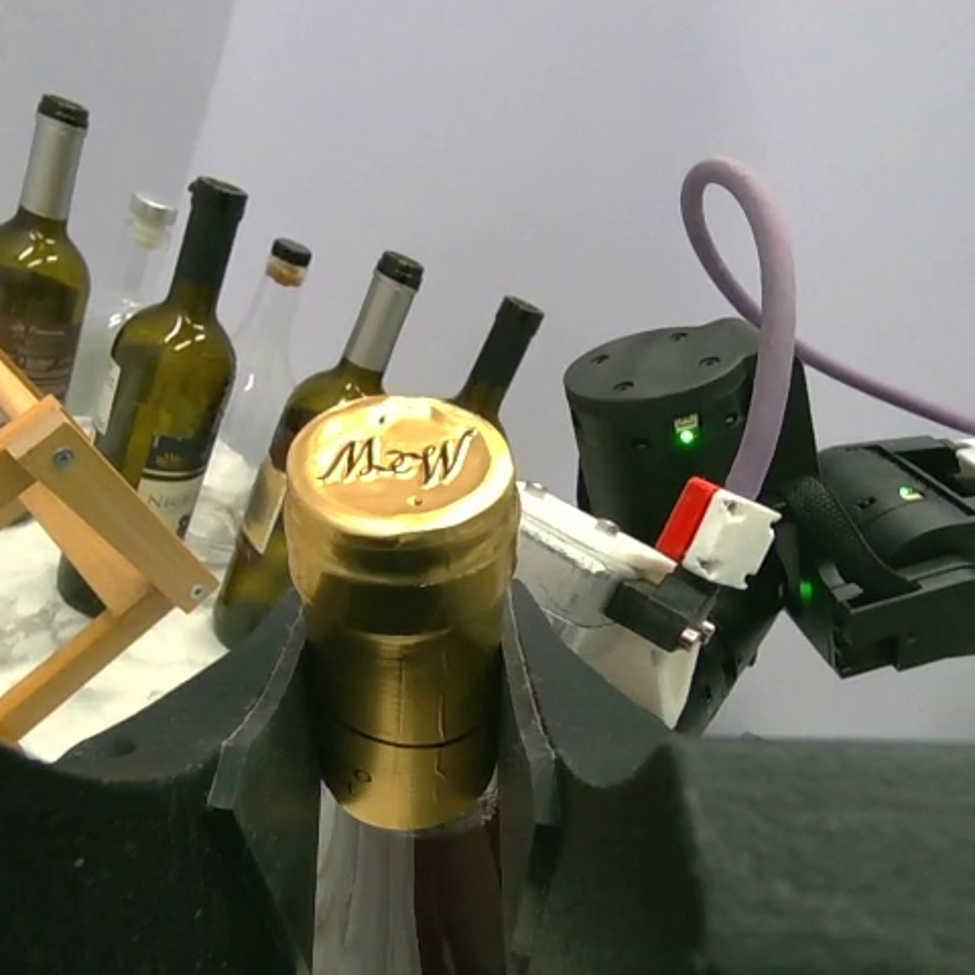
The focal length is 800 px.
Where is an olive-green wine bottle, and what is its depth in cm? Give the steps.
Position in the image: (167, 384)
Edge pixels: (118, 334), (235, 369)
Apparent size = √((235 - 118)² + (369 - 334)²) = 122 px
Real size ≈ 6.9 cm
Depth = focal length × real size / apparent size = 800 × 6.9 / 122 = 45.2 cm
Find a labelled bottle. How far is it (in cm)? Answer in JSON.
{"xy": [263, 344], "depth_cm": 59.0}
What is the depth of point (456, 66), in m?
0.68
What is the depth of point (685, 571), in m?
0.17
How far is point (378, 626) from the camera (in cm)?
9.4
